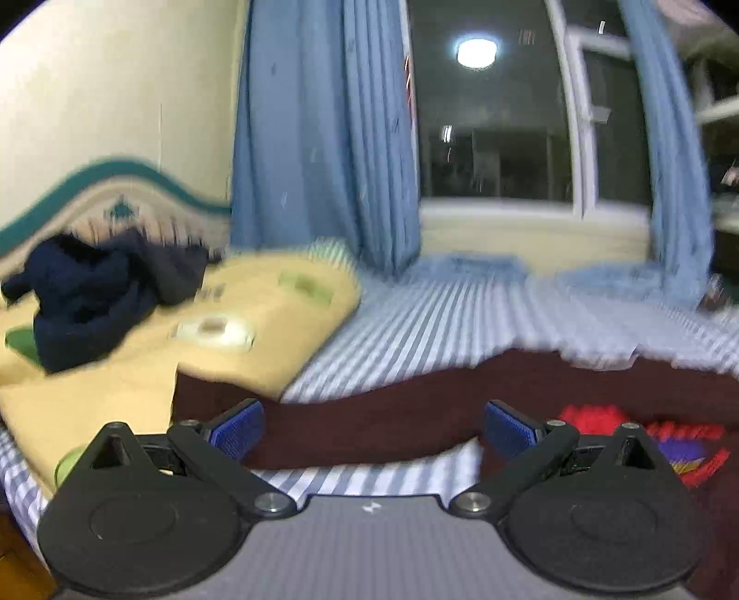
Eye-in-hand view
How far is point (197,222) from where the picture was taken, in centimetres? 133.2 centimetres
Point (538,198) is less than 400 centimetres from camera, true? yes
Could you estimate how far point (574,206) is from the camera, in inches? 54.6 inches
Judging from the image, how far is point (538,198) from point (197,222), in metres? 1.584 metres
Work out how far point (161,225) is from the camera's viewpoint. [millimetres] 1122 millimetres
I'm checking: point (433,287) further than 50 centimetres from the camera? yes
